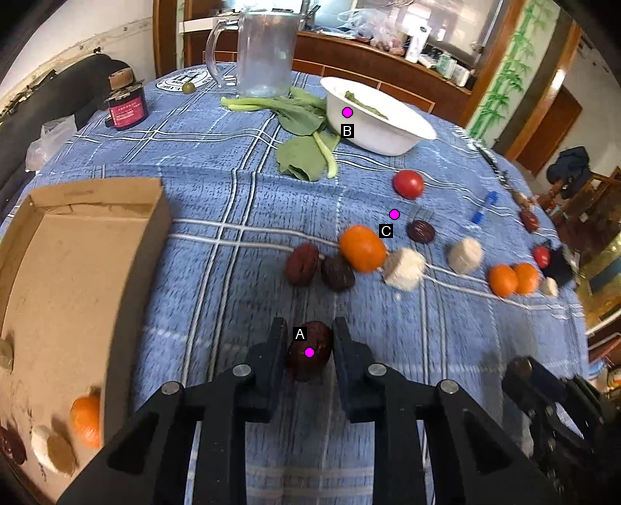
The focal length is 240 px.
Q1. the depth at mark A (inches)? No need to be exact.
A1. 4

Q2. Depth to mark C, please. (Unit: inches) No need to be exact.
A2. 8

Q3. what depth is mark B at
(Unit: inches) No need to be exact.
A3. 8

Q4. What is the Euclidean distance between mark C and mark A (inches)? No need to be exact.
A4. 6

